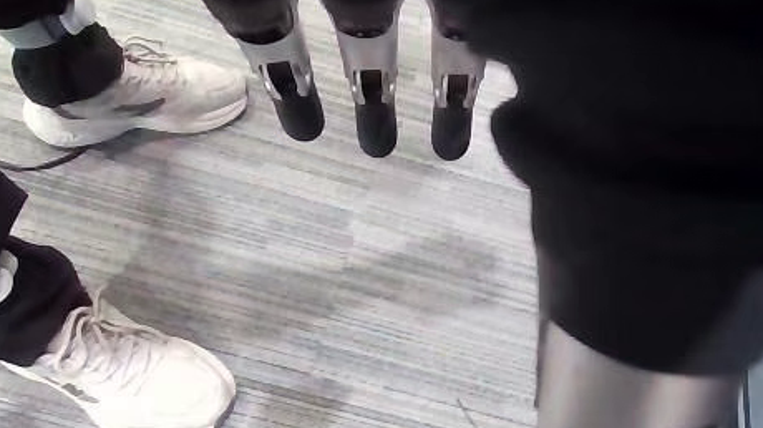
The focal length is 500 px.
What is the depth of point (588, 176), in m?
0.064
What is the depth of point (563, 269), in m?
0.072
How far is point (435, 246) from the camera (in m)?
0.684
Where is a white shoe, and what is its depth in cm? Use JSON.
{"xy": [171, 93], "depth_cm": 65.6}
